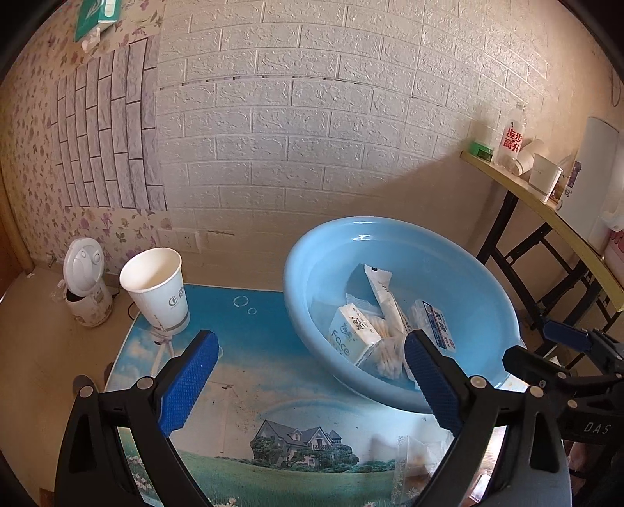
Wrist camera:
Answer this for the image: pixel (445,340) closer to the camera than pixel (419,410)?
No

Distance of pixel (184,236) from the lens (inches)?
29.4

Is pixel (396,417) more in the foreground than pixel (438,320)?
Yes

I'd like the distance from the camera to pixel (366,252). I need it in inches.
12.4

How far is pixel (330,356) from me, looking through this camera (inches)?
5.7

